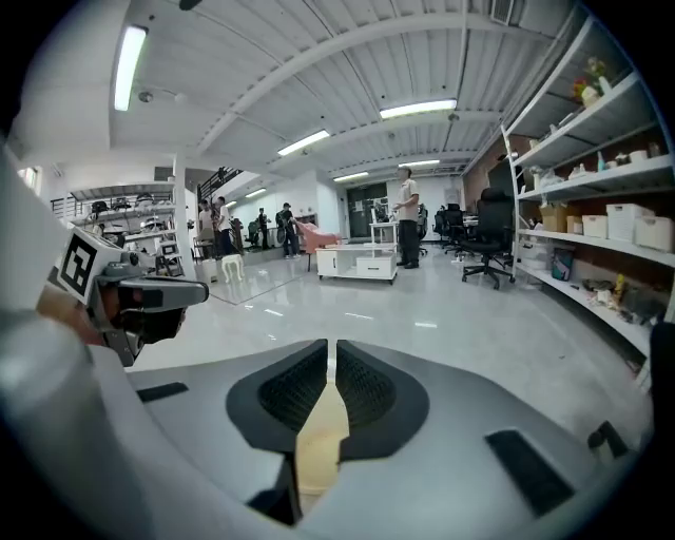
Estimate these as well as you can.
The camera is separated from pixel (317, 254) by 2.13 metres.
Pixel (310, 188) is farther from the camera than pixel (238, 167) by 1.32 metres.
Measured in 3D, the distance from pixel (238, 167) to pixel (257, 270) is 2.88 metres.
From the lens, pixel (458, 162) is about 3.88 metres away.
